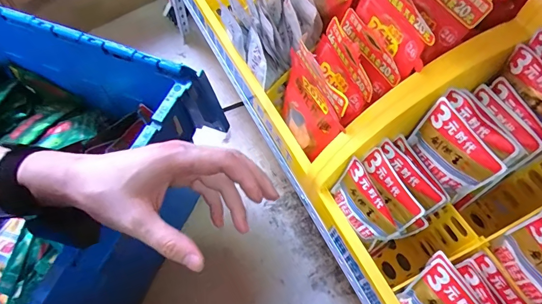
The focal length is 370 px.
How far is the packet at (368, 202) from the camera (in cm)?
44.7
